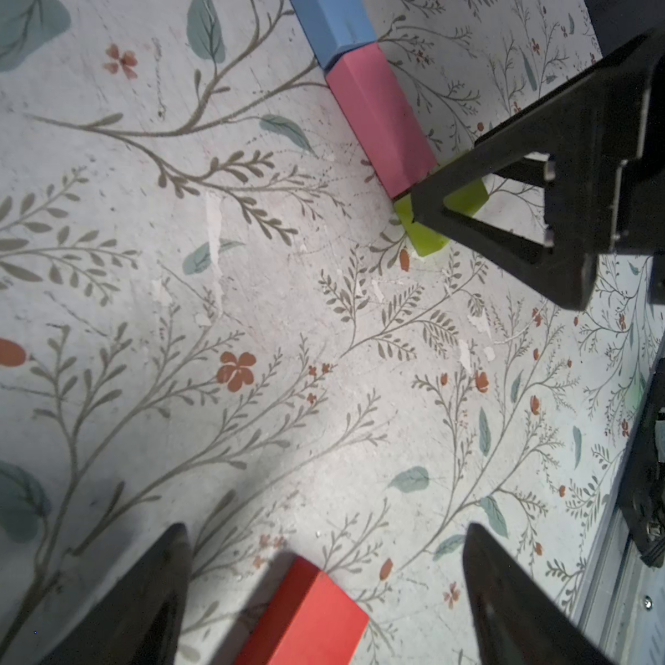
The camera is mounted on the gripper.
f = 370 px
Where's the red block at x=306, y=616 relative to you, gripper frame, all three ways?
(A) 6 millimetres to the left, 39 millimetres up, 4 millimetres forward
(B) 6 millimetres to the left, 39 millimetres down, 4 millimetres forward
B
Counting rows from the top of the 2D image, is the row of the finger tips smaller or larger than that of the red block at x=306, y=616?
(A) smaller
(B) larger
A
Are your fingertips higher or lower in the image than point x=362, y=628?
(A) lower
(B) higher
B
